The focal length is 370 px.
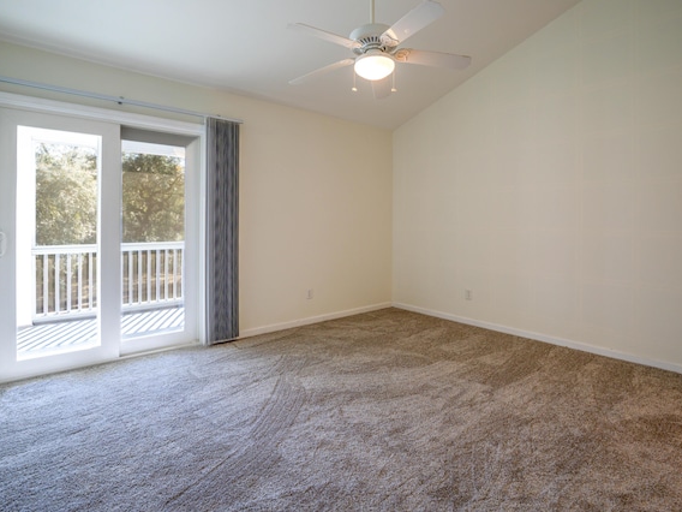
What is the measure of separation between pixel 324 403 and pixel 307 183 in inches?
112

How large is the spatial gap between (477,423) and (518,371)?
3.47 feet

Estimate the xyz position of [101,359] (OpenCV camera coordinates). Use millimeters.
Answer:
(-2173, 945, 3467)

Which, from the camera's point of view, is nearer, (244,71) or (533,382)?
(533,382)

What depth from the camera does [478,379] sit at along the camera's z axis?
9.97ft

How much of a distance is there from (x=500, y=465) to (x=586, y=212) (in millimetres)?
2791

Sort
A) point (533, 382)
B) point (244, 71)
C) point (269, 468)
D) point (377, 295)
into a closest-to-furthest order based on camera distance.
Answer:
point (269, 468), point (533, 382), point (244, 71), point (377, 295)

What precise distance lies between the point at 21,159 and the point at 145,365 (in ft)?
6.55

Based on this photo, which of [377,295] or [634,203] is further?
[377,295]

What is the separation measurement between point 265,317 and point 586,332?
11.2 feet

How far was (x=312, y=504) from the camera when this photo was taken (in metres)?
1.68

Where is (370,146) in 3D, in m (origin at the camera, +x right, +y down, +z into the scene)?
(0.43, -1.59, 5.41)

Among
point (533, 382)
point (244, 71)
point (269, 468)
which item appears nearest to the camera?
point (269, 468)

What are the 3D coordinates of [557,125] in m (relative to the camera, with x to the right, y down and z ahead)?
(2.26, -1.36, 3.82)

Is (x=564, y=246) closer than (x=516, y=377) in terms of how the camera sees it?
No

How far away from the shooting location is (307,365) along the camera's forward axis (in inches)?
133

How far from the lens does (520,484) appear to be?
1775 millimetres

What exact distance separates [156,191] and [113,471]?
2.64 metres

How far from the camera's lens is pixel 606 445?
2.08 metres

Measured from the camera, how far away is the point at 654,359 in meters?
3.23

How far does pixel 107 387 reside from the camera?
9.74 feet

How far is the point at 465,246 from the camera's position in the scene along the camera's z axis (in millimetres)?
4742

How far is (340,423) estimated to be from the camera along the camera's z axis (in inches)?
94.2
